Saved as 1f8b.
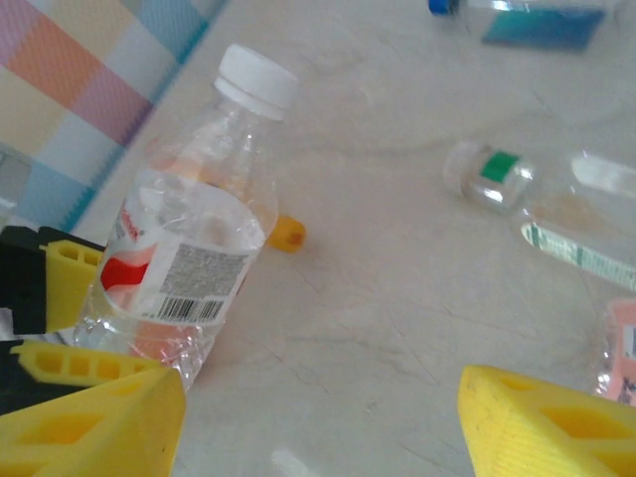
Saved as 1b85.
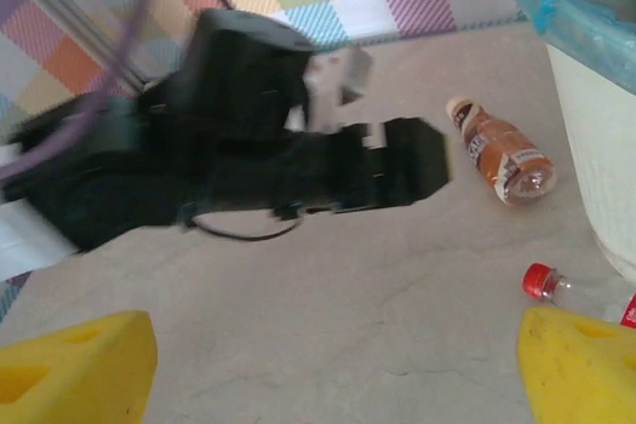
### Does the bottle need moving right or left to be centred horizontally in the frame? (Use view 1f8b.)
right

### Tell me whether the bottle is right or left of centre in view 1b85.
right

